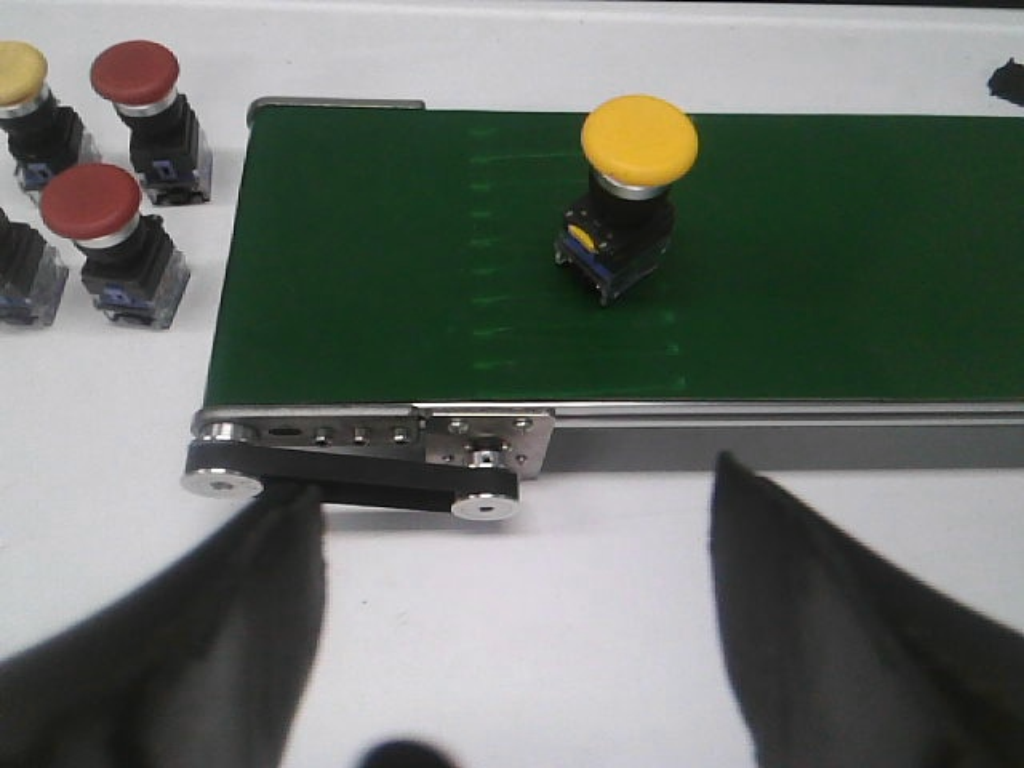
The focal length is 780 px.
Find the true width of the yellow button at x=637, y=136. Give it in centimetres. 3.8cm.
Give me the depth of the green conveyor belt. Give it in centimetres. 33.1cm.
